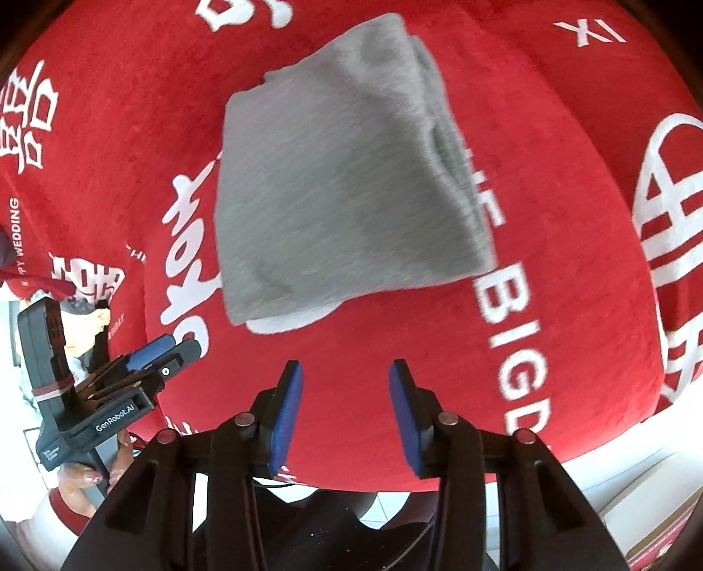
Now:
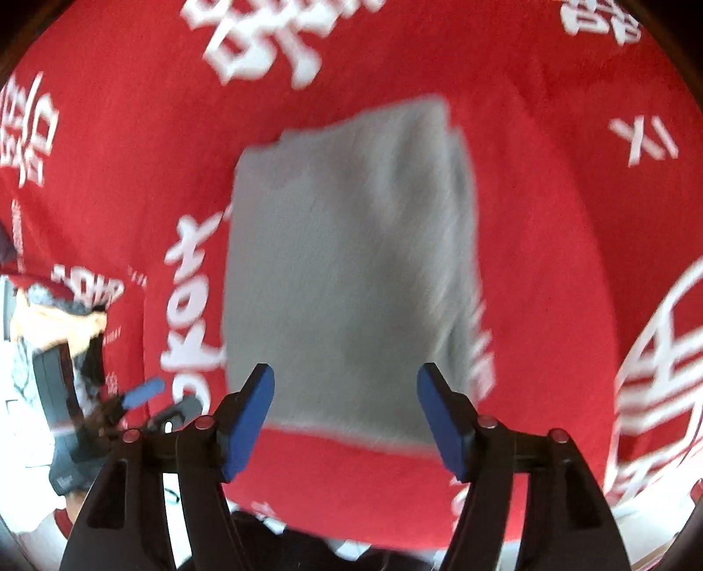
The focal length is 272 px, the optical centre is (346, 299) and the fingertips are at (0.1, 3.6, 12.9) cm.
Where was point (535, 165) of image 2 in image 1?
[493, 55]
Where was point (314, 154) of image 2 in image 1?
[295, 74]
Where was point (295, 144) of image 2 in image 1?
[277, 76]
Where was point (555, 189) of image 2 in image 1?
[515, 69]
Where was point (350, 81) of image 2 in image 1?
[320, 20]
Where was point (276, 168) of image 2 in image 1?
[262, 99]
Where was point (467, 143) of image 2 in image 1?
[426, 45]
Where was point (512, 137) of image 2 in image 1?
[467, 38]
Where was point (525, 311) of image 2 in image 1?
[514, 148]
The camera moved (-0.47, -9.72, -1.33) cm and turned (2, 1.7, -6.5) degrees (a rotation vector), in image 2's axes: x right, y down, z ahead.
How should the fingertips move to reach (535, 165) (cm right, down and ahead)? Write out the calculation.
Match in image 1: (493, 55)
Lens distortion: too large to triangulate
Estimated depth: about 17.8 cm
Right of the camera: about 17.0 cm
Down from the camera: about -12.0 cm
From the fingertips = (right, down, depth) - fingertips = (17.0, -12.0, 17.8) - (0.1, 3.6, 12.9) = (16.9, -15.6, 4.9) cm
Between the fingers? no
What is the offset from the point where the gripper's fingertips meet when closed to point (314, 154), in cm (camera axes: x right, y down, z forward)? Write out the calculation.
Match in image 1: (295, 74)
Lens distortion: too large to triangulate
Estimated depth: about 23.1 cm
Right of the camera: about -3.0 cm
Down from the camera: about -13.8 cm
From the fingertips = (right, down, depth) - fingertips = (-3.0, -13.8, 23.1) - (0.1, 3.6, 12.9) = (-3.1, -17.4, 10.2) cm
Between the fingers? no
